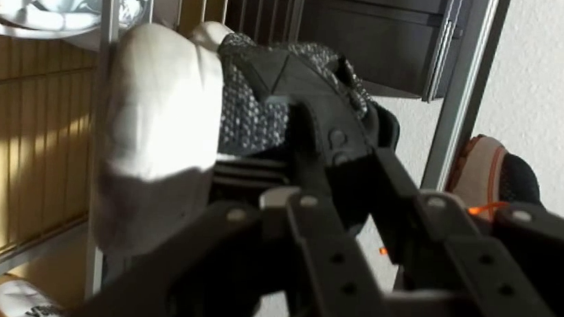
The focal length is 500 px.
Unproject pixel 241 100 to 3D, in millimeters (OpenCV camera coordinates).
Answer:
(-13, -19, 162)

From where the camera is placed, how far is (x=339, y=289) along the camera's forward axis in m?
0.091

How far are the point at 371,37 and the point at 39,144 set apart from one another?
473 millimetres

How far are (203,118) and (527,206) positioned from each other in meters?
0.092

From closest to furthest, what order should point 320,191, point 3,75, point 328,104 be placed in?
point 320,191
point 328,104
point 3,75

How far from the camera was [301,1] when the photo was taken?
1.804 ft

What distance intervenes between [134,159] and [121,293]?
6.1cm

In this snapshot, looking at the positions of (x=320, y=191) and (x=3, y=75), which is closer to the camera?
(x=320, y=191)

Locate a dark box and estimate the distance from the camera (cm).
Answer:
(357, 7), 74.0 cm

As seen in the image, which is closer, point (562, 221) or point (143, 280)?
point (143, 280)

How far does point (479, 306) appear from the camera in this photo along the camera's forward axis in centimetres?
8.9

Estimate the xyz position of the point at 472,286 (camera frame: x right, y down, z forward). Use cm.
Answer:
(3.4, 2.3, 9.4)

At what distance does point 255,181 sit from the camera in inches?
6.43

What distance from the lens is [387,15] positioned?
28.34 inches

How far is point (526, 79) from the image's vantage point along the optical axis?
802mm

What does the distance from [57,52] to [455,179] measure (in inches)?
16.75

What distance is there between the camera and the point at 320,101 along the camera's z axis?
0.166 m

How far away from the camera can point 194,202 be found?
161 millimetres
